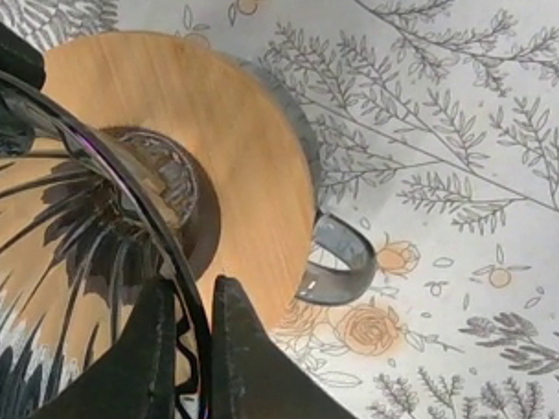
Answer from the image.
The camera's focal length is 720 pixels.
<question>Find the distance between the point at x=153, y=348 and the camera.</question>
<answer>Close to 0.101 m.</answer>
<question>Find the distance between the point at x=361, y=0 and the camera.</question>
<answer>Close to 0.311 m.</answer>
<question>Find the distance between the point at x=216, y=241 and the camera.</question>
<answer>Close to 0.233 m.</answer>
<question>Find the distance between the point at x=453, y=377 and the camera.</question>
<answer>Close to 0.357 m.</answer>
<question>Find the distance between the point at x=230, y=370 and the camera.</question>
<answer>Close to 0.093 m.</answer>
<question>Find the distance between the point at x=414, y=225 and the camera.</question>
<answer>Close to 0.337 m.</answer>
